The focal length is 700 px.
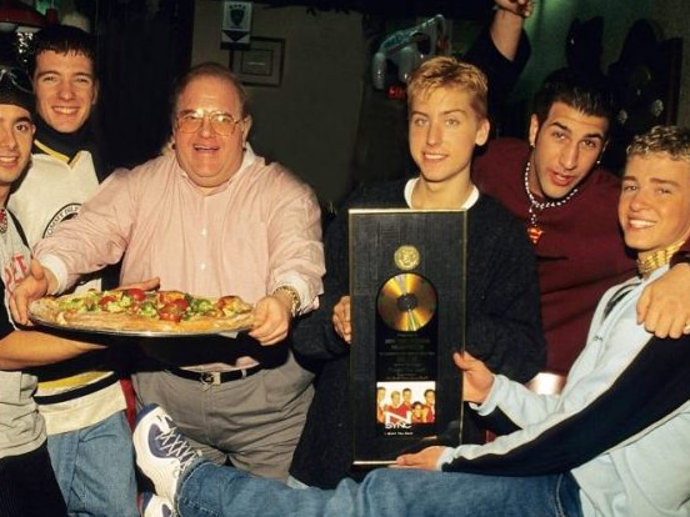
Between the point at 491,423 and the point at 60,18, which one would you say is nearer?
the point at 491,423

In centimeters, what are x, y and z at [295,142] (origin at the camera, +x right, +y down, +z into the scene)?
(-61, -142, 867)

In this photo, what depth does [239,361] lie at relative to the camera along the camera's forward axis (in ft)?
7.27

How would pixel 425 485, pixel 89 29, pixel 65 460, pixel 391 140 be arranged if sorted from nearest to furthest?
1. pixel 425 485
2. pixel 65 460
3. pixel 89 29
4. pixel 391 140

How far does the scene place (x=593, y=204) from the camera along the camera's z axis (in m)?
2.27

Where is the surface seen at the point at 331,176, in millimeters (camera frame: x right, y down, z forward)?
(-165, -1007, 8702)

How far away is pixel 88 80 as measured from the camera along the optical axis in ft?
7.78

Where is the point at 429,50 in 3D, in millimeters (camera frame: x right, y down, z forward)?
(878, -2170, 7443)

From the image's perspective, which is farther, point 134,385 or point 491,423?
point 134,385

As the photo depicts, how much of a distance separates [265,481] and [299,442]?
20cm

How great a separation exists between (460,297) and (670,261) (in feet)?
1.67

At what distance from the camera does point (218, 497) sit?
1854 millimetres

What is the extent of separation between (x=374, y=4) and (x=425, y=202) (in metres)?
6.97

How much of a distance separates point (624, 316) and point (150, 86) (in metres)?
6.83

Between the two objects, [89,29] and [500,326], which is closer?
[500,326]

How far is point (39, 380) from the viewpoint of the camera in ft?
6.89

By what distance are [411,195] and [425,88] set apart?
1.01 ft

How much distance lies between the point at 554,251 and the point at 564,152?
31 cm

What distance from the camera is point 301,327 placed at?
202 cm

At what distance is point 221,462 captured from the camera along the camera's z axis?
2359 millimetres

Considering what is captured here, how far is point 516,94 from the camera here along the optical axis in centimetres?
779

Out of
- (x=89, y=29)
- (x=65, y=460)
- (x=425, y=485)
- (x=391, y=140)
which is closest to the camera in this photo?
(x=425, y=485)

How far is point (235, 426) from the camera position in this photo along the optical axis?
2.23 m
